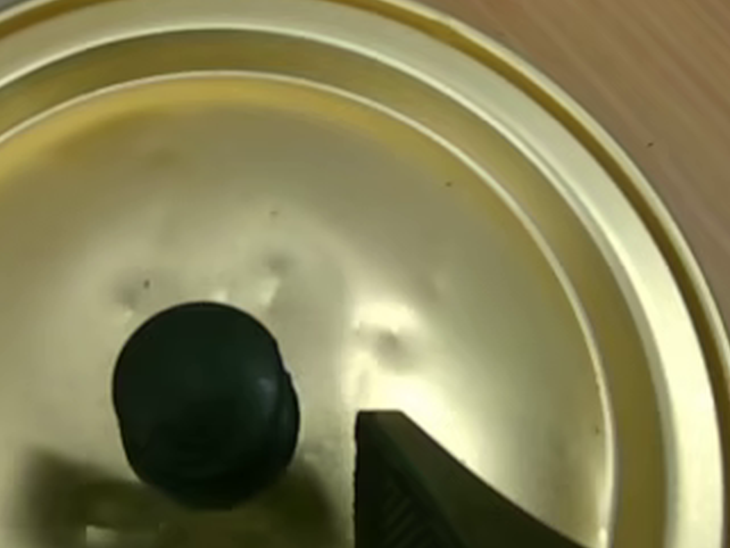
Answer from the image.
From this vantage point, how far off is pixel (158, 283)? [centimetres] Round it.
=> ~15 cm
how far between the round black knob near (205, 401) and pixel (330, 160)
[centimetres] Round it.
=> ~6 cm
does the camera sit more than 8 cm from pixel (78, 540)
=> yes
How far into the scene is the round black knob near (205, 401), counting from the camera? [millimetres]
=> ~118 mm
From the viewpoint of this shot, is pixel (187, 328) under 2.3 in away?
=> no
